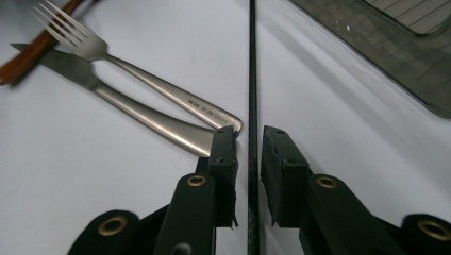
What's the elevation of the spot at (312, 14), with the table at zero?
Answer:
~0 millimeters.
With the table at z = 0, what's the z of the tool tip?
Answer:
~20 millimeters.
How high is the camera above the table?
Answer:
~123 millimeters.
